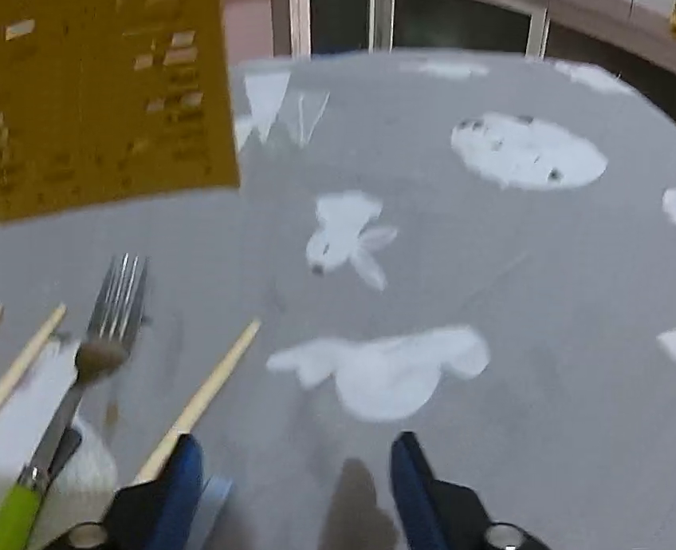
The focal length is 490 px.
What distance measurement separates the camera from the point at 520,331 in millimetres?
187

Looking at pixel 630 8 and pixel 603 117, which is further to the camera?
pixel 630 8

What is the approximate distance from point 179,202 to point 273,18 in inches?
47.07

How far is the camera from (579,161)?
29.7 cm

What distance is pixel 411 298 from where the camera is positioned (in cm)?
19.8

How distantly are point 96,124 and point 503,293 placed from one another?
20.9 centimetres

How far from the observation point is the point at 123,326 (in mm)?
181

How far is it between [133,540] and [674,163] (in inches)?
16.50

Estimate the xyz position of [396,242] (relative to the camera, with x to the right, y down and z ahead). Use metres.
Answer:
(0.027, -0.015, 0.225)

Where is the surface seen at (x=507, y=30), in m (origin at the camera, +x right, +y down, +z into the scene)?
(0.450, -0.638, 1.117)

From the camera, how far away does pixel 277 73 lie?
371mm

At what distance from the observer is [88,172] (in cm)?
23.3

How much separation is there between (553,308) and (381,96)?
8.42 inches

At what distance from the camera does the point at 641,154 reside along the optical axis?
1.053ft

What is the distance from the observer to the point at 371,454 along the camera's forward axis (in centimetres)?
14.7

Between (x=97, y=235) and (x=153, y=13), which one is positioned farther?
(x=97, y=235)

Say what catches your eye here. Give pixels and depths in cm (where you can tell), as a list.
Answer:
- fork (112, 316): 18.5 cm
- table (570, 286): 20.8 cm
- flat metal blade (196, 546)
- green handle (9, 521): 10.9 cm
- single chopstick (205, 396): 15.9 cm
- yellow perforated utensil holder (88, 85): 20.3 cm

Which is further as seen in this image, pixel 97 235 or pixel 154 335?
pixel 97 235
